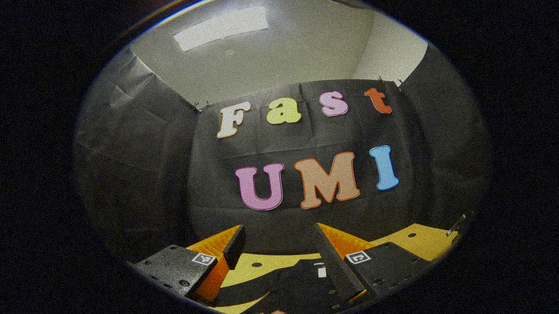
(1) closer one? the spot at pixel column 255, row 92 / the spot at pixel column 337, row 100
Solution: The spot at pixel column 337, row 100.
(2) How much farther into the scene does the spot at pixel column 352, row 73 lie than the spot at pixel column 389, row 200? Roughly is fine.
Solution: About 1192 millimeters.
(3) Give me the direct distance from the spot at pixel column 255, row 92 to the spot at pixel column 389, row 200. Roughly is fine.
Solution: About 1289 millimeters.
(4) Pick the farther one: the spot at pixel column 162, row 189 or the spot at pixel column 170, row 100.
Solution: The spot at pixel column 170, row 100.
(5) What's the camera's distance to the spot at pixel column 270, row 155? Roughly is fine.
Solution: About 781 millimeters.
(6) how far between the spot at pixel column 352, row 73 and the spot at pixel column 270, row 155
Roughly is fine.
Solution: About 2349 millimeters.
